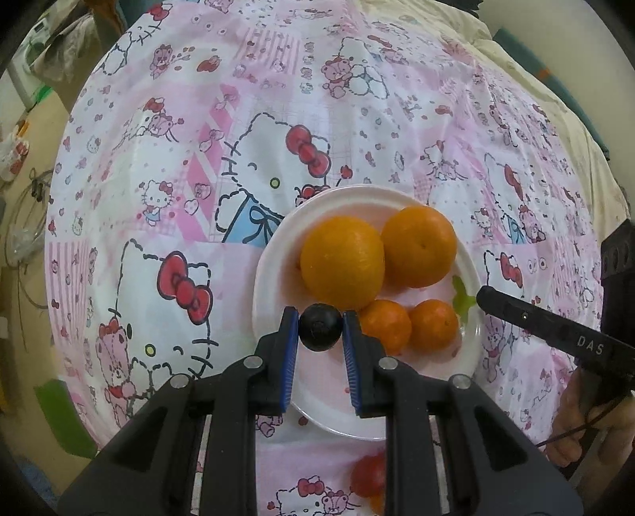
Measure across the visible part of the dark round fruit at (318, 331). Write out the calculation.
Actual size ≈ 2.4 cm
Opposite edges: (314, 351), (326, 304)
Size in the image = √((326 - 314)² + (351 - 304)²) = 49 px
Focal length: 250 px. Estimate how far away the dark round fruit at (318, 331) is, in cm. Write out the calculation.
Distance = focal length × actual size / size in the image = 250 × 2.4 / 49 = 12.2 cm
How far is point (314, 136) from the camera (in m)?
0.212
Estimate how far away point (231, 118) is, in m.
0.188
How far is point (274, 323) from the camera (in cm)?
14.5
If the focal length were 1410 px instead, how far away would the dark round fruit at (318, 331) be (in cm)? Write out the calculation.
Distance = focal length × actual size / size in the image = 1410 × 2.4 / 49 = 69.1 cm
